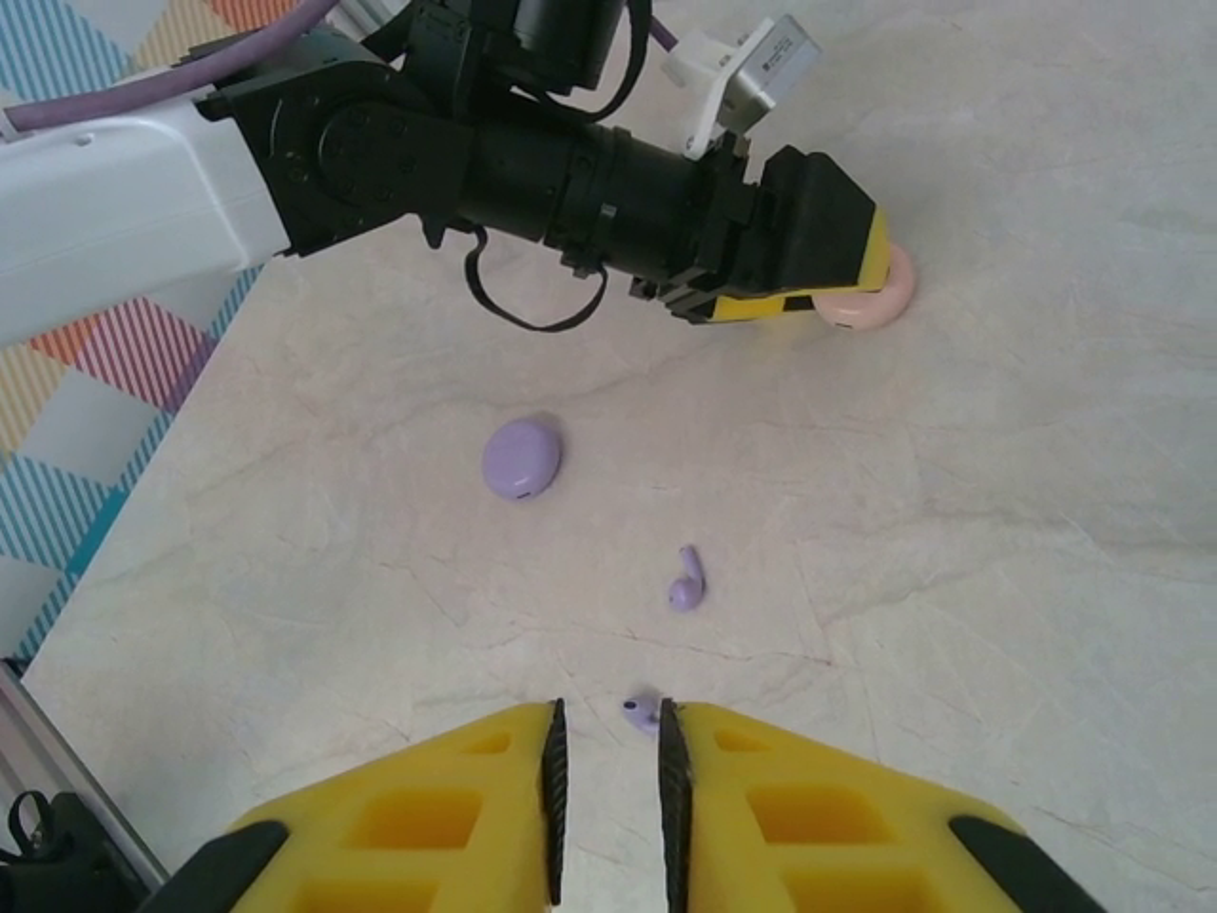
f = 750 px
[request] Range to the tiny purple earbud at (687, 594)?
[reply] 35.9 cm.
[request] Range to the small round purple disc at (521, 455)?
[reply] 43.2 cm.
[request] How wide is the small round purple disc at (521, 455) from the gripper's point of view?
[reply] 4.7 cm.
